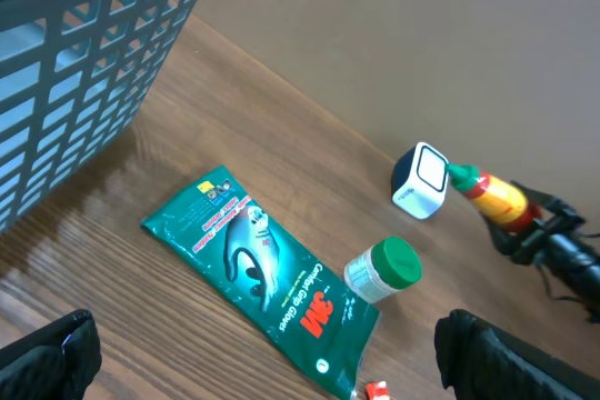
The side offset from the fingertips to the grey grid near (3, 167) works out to 17 cm left.
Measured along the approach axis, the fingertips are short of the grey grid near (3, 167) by 14 cm.
